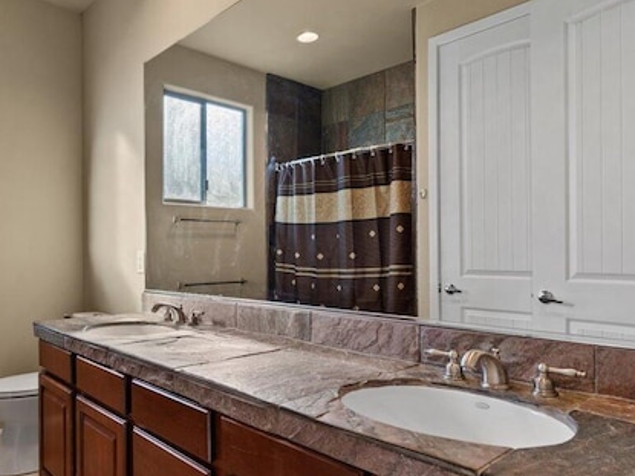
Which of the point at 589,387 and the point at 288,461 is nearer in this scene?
the point at 288,461

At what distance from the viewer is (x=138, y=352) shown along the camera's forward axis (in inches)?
56.6

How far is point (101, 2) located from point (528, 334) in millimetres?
3013

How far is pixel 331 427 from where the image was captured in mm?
847

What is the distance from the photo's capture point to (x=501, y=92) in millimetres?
1288

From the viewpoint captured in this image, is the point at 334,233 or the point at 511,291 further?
the point at 334,233

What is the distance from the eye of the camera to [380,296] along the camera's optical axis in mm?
1535

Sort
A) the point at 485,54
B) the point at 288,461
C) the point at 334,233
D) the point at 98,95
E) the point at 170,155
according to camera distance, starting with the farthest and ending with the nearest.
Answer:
the point at 98,95
the point at 170,155
the point at 334,233
the point at 485,54
the point at 288,461

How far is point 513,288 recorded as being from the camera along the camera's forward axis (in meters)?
1.25

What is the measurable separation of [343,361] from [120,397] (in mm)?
707

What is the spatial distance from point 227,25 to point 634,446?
1966 millimetres

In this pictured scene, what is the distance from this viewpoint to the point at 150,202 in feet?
8.15

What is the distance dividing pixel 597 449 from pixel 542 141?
2.27ft

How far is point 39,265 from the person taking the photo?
2876 millimetres

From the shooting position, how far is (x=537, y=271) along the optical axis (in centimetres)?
122

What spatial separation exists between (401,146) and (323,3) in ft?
2.07

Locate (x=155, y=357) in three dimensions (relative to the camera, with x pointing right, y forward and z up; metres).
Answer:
(-0.47, 1.38, -0.35)

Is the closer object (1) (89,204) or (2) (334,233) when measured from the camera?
(2) (334,233)

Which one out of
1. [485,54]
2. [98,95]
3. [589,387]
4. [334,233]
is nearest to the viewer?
[589,387]

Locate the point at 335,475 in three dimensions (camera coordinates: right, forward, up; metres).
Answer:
(0.03, 0.84, -0.41)

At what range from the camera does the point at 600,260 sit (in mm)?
1131

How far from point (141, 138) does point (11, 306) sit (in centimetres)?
131

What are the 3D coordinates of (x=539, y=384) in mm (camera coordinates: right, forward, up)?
(452, 1069, -305)
